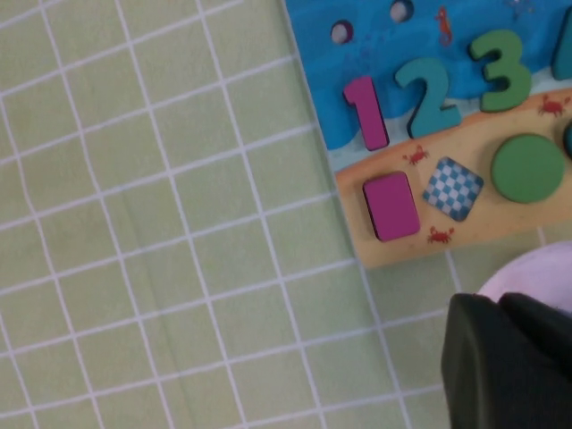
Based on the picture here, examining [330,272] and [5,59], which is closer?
[330,272]

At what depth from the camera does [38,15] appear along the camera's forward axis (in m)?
0.348

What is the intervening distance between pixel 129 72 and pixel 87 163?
2.45 inches

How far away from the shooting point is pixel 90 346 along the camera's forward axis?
350mm

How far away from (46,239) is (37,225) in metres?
0.011

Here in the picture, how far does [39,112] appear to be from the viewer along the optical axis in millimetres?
350

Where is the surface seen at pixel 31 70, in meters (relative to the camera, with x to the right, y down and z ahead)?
(-0.163, -0.096, 0.350)

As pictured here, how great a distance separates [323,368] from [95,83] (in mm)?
223

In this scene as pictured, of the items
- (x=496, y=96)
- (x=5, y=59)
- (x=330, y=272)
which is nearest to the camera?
(x=496, y=96)

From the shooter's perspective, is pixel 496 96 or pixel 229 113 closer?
pixel 496 96

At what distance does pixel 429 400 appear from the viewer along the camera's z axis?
0.995ft

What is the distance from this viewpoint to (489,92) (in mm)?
276

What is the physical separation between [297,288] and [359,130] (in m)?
0.097

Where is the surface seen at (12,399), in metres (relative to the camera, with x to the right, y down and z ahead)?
(-0.184, 0.120, 0.366)

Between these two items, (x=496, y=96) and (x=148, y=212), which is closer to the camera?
(x=496, y=96)

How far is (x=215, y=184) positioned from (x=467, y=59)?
15.5 cm

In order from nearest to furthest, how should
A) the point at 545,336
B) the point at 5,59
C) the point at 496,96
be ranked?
the point at 545,336 < the point at 496,96 < the point at 5,59

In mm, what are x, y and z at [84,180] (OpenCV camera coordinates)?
(-128, -25, 345)

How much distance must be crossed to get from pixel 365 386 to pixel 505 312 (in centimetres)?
22.2

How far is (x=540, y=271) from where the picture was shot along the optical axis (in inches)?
11.05

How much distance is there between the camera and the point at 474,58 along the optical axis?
28.3 cm

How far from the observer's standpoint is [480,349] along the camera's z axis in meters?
0.089

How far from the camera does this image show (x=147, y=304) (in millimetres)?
339
